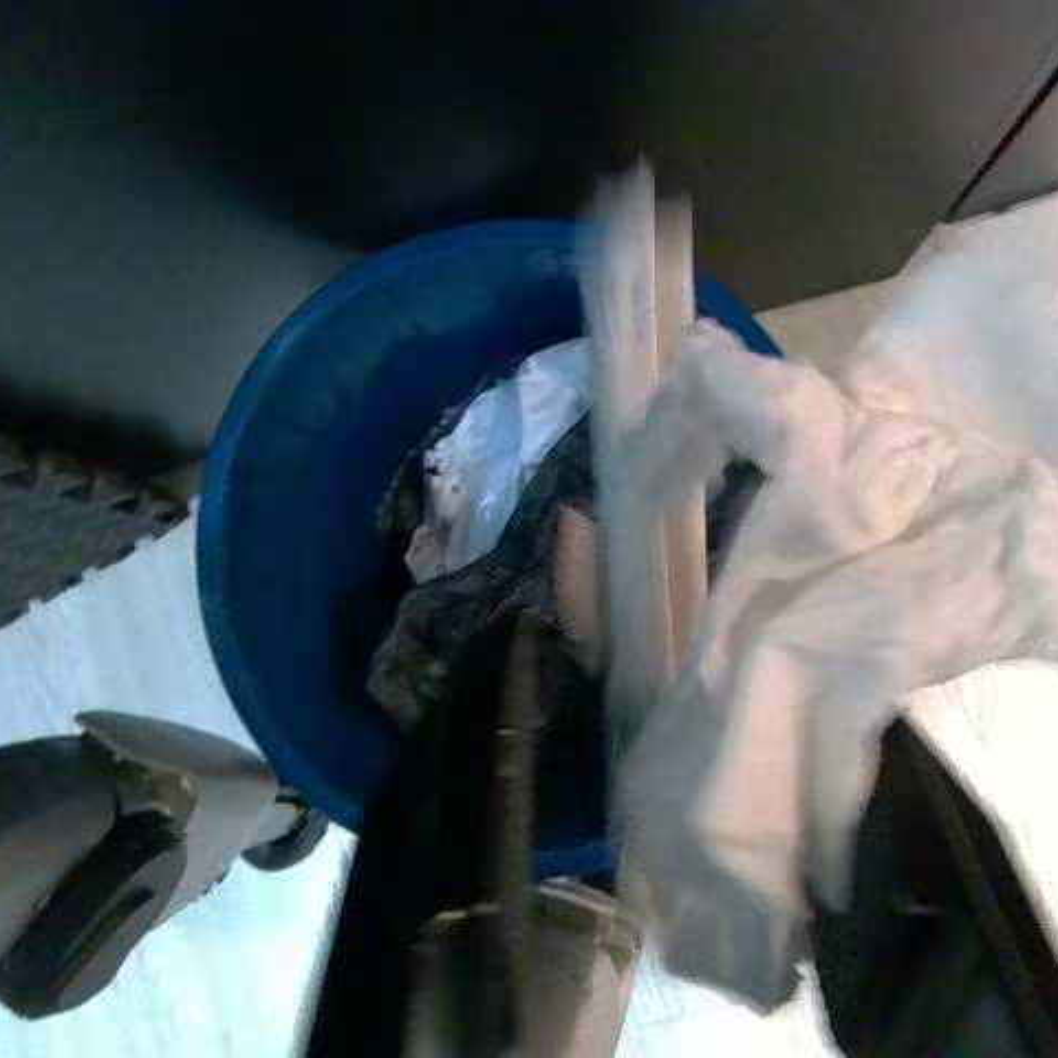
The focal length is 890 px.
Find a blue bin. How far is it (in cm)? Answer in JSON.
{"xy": [446, 309], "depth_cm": 47.3}
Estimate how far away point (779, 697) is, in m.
0.077
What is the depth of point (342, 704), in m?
0.477
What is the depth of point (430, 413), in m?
0.559
